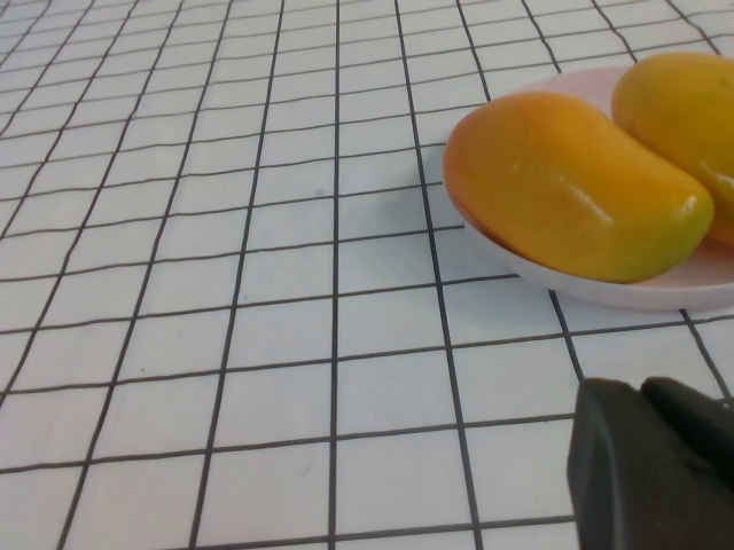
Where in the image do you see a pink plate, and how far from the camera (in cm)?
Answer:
[598, 287], 28.1 centimeters
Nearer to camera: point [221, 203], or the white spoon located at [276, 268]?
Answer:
no white spoon visible
